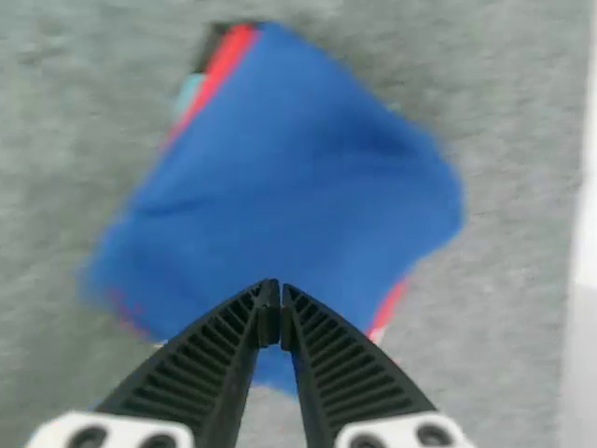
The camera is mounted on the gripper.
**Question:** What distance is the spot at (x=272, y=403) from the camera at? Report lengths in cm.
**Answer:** 30.5

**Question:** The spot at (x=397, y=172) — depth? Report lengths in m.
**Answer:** 0.298

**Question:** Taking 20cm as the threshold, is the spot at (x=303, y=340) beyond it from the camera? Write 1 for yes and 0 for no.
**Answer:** 0

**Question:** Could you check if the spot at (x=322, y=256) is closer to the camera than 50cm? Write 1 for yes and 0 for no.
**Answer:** 1

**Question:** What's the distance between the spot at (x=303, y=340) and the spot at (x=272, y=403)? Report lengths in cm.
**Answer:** 22.4

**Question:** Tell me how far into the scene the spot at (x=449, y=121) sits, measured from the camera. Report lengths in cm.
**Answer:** 32.6

